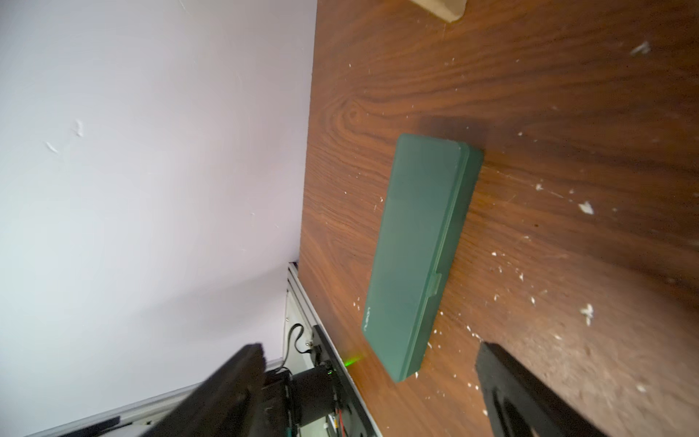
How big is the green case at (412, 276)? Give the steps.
Actual size ≈ 19.3 cm
Edge pixels: (391, 377), (442, 139)
Size in the image = √((442 - 391)² + (377 - 139)²) = 243 px
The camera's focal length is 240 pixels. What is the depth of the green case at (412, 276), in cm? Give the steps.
Distance = focal length × actual size / size in the image = 240 × 19.3 / 243 = 19.1 cm
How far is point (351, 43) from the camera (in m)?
0.324
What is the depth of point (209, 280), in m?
0.557
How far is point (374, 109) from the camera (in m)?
0.282
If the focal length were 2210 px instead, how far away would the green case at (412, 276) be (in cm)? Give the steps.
Distance = focal length × actual size / size in the image = 2210 × 19.3 / 243 = 175.5 cm
